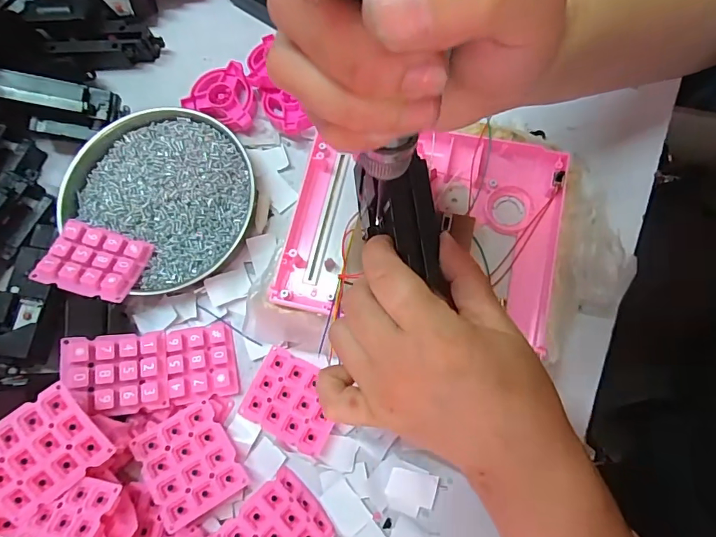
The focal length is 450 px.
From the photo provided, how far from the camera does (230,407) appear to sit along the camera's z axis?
297 millimetres

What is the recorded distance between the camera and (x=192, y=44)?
0.368 m

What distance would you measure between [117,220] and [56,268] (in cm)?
5.1

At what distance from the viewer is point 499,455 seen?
20.6 centimetres

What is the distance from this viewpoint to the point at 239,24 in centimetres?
37.5

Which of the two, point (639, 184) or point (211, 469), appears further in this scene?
point (639, 184)

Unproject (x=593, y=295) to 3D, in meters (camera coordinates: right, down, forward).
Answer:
(0.148, 0.017, 0.281)

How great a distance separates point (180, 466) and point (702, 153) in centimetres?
101.8

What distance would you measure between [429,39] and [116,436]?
0.274 meters

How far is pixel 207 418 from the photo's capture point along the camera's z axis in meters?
0.282

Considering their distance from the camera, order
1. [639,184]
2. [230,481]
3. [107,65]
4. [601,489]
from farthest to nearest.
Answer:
[107,65]
[639,184]
[230,481]
[601,489]

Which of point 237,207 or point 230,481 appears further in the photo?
point 237,207

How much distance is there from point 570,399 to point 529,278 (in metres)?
0.087

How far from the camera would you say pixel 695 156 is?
0.857 m

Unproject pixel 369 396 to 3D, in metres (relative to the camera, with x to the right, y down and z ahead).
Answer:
(0.006, 0.063, 0.221)

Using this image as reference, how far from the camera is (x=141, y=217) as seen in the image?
0.319 m

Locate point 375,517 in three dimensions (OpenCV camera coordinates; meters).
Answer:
(0.011, 0.154, 0.276)

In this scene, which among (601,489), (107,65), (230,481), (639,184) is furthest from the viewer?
(107,65)

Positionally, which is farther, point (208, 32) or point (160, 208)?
point (208, 32)

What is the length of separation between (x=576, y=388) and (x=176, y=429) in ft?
0.843

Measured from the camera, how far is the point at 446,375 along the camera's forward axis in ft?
0.643

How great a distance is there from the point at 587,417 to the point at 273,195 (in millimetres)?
260

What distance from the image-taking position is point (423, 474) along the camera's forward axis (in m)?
0.275
